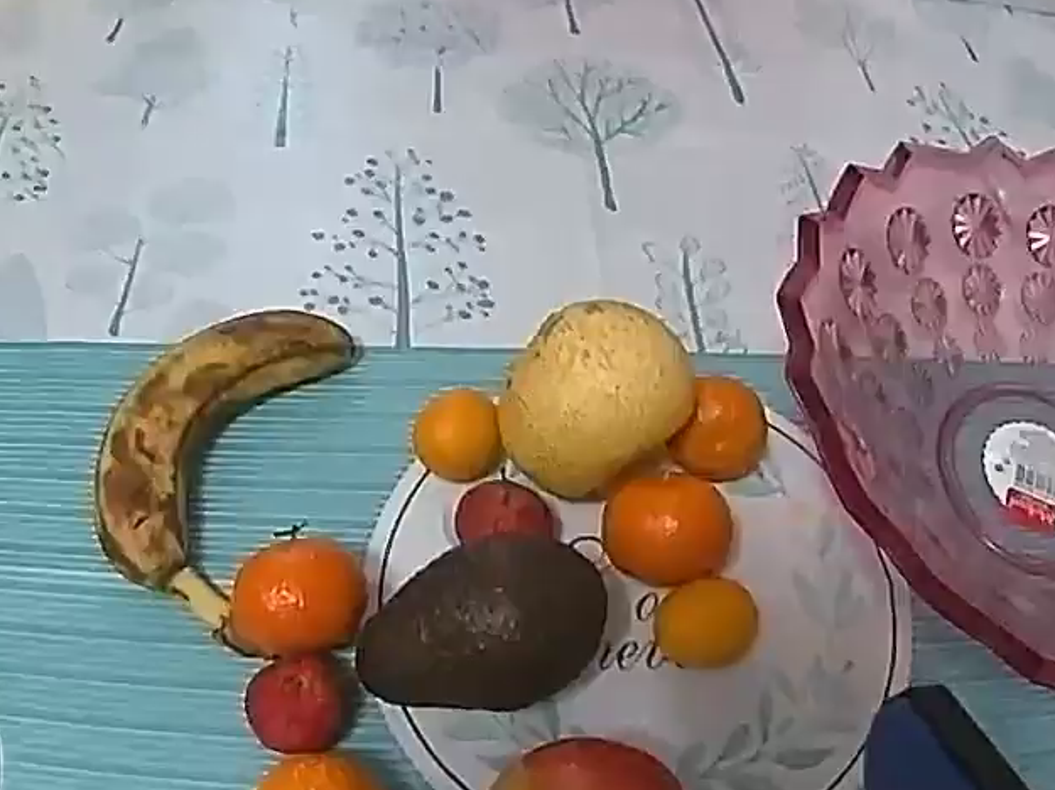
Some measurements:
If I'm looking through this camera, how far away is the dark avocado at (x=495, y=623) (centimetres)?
About 31.8 centimetres
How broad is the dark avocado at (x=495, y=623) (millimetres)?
About 55 millimetres
